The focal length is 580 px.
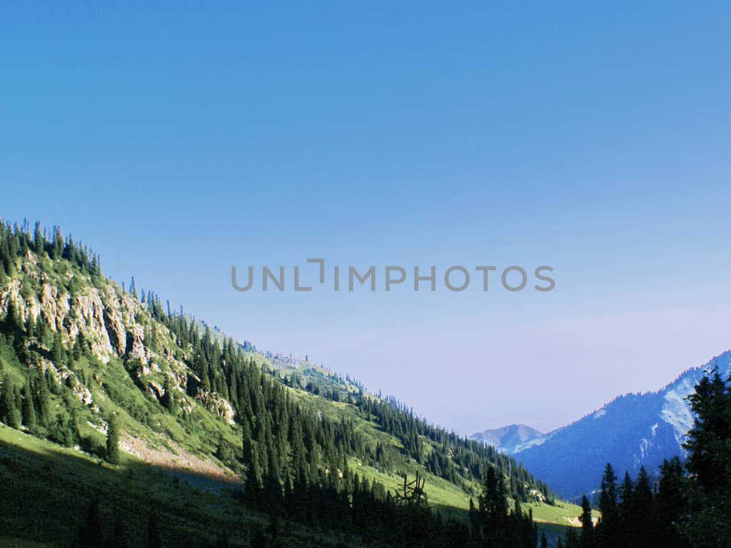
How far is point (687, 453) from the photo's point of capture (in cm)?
4545

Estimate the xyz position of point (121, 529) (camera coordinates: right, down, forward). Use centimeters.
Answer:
(-3122, 3282, 7609)

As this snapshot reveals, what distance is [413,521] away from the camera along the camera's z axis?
90.4 ft

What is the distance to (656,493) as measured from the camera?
72.7m

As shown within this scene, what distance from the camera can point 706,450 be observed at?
21.6 meters

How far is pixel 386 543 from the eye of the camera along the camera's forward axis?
27515 millimetres

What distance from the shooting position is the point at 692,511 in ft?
73.4

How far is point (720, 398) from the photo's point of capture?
816 inches

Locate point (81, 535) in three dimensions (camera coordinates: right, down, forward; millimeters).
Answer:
(-33622, 31096, 70756)

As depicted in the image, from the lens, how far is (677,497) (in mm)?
48805

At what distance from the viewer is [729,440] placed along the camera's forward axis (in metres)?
19.4
